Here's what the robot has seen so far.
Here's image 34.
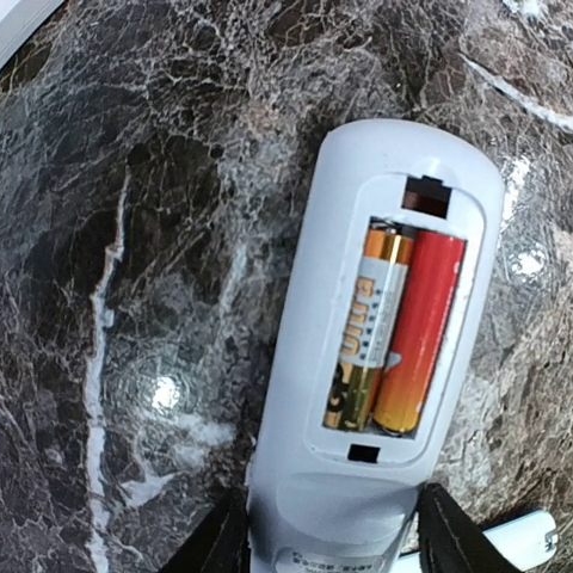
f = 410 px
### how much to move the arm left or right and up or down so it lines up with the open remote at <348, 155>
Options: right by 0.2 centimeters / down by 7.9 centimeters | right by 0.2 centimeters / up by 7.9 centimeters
right by 0.2 centimeters / up by 7.9 centimeters

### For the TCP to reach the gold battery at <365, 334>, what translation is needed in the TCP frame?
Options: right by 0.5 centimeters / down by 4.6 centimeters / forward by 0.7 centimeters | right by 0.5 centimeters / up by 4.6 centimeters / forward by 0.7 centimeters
right by 0.5 centimeters / up by 4.6 centimeters / forward by 0.7 centimeters

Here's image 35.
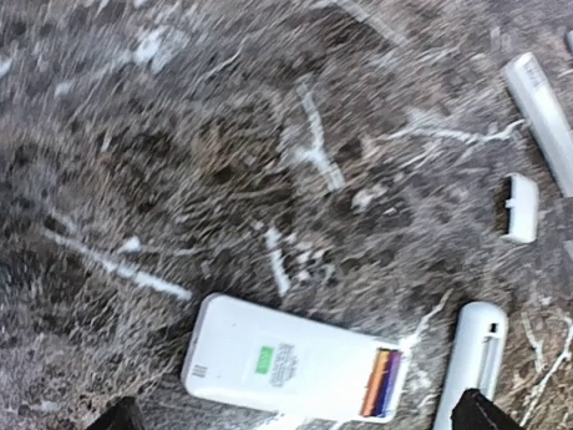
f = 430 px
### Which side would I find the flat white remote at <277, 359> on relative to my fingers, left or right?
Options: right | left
left

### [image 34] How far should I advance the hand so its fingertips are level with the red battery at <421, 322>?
0.8 centimeters

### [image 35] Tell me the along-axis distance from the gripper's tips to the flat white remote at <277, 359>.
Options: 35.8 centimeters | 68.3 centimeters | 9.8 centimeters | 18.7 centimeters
9.8 centimeters

